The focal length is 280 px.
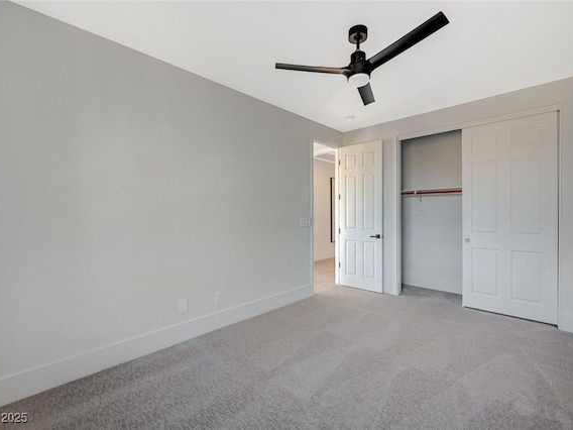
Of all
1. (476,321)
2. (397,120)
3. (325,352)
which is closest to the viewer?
(325,352)

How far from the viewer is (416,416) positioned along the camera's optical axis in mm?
1667

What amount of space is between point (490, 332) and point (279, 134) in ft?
10.8

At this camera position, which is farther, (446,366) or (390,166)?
(390,166)

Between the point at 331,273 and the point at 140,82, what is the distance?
457cm

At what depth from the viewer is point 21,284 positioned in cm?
192

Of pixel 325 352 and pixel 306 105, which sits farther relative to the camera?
pixel 306 105

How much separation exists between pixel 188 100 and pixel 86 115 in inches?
35.7

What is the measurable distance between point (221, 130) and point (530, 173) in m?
3.49

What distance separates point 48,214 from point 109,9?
1.50 metres

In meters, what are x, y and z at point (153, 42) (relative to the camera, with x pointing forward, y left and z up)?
(2.33, 1.10, 1.43)

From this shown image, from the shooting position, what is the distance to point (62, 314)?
207 centimetres

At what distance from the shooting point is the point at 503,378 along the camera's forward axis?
2.02 metres

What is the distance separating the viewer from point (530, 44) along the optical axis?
7.40ft

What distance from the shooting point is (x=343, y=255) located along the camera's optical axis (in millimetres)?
4651

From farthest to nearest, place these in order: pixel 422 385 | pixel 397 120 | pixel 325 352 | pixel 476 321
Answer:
1. pixel 397 120
2. pixel 476 321
3. pixel 325 352
4. pixel 422 385

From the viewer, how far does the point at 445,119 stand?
366 centimetres

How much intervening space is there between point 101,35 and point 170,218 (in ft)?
5.13

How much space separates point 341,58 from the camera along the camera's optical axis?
2445 millimetres

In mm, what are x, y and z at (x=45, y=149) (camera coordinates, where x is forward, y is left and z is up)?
(2008, 1702, 461)

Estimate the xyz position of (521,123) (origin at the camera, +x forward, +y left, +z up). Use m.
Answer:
(3.10, -2.70, 1.05)

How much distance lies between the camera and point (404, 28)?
6.70 ft

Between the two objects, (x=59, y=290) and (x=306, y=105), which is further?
(x=306, y=105)
